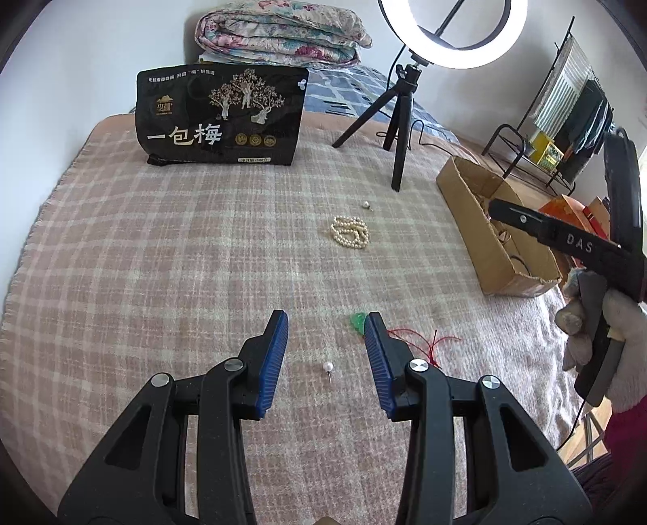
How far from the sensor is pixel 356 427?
0.557 ft

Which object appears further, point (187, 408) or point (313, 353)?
point (313, 353)

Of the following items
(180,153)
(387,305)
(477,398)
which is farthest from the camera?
(180,153)

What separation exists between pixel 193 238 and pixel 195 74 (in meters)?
0.207

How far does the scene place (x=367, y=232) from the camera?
29.9cm

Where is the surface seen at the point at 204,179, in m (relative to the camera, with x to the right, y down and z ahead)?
(-0.159, -0.099, 0.294)

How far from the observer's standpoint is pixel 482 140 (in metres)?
1.766

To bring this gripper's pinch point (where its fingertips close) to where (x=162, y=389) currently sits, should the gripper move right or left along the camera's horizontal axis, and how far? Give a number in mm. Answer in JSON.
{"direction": "left", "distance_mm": 52}

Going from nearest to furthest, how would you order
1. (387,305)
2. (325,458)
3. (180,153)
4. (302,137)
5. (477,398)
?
(477,398) < (325,458) < (387,305) < (180,153) < (302,137)

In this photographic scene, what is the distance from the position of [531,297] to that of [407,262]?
10.22 inches

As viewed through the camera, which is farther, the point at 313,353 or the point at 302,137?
the point at 302,137

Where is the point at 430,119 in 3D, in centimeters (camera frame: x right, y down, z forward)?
(39.8, -50.6, 77.5)

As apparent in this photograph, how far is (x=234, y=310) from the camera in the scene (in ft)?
0.680

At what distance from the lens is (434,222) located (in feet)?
1.144

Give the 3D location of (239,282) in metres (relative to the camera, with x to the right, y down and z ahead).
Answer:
(-0.080, 0.027, 0.224)

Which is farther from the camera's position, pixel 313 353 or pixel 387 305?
pixel 387 305

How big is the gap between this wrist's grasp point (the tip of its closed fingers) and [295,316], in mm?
94

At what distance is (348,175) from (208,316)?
28.0cm

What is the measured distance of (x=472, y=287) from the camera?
29.0 cm

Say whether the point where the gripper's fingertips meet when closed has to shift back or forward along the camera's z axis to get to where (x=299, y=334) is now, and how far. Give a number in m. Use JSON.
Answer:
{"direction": "forward", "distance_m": 0.079}

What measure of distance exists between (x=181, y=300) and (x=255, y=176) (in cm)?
19.3

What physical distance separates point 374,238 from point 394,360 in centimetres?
23.0

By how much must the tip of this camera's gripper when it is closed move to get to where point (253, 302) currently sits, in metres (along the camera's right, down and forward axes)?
(-0.063, 0.009, 0.086)

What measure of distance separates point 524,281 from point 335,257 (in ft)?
0.817

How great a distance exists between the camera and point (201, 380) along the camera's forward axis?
71 millimetres

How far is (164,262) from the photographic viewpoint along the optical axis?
0.700 feet

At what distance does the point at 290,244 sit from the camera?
10.45 inches
